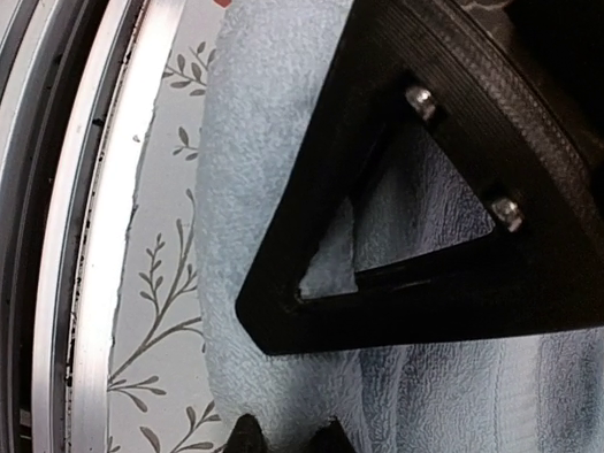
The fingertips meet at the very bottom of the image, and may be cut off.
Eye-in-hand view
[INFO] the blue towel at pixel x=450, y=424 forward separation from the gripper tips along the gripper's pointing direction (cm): 1.9
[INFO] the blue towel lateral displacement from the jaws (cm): 6.1 to the right
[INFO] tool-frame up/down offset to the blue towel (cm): 3.1 down
